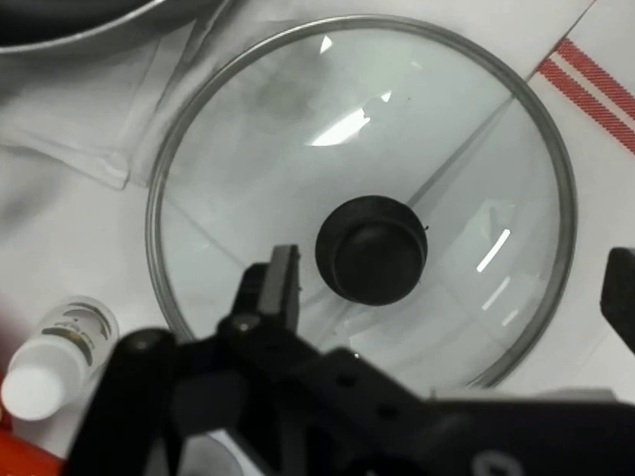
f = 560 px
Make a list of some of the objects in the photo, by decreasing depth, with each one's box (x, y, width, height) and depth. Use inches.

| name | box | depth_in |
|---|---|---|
| glass lid | [147, 16, 429, 377] | 13.0 |
| white bottle | [1, 296, 118, 124] | 11.5 |

